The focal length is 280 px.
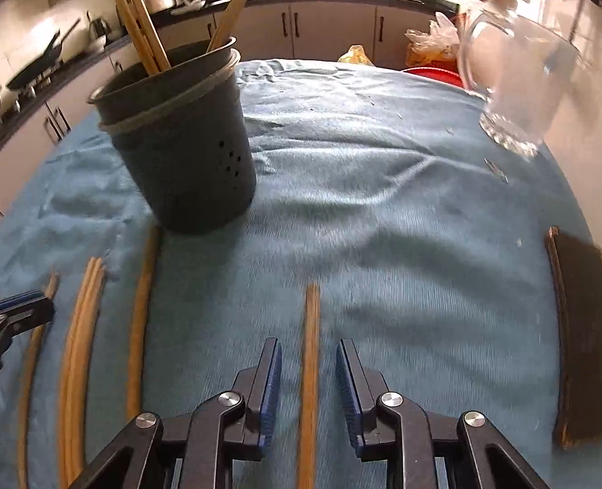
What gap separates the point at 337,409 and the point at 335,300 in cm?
5.5

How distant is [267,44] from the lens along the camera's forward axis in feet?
3.505

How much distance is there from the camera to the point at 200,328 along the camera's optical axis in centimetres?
13.4

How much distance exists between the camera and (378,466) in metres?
0.091

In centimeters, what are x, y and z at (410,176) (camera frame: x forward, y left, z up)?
(18.9, -8.0, 5.2)

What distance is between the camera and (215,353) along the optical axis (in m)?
0.126

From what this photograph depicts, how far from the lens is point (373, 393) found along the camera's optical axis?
0.261 feet

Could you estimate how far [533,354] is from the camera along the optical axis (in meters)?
0.111

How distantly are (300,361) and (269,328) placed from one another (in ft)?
0.074

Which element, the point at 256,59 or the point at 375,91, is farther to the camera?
the point at 256,59

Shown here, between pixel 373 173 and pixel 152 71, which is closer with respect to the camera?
pixel 152 71

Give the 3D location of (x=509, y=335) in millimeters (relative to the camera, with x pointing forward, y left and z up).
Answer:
(120, -120, -49)

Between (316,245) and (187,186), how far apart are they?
7.9cm

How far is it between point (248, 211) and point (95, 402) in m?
0.155

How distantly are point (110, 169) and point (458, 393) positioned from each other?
33.1 centimetres

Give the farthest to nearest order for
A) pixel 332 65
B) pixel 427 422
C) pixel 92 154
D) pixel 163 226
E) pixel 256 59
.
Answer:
pixel 256 59, pixel 332 65, pixel 92 154, pixel 163 226, pixel 427 422

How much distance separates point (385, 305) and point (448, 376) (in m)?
0.050

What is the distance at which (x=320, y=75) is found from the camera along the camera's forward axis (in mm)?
305

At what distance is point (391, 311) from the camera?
5.26 inches

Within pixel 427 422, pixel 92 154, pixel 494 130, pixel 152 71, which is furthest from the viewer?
pixel 92 154

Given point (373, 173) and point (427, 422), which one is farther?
point (373, 173)

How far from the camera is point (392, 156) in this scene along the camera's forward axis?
7.93 inches

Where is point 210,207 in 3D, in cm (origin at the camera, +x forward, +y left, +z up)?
(15.5, 5.3, 2.2)
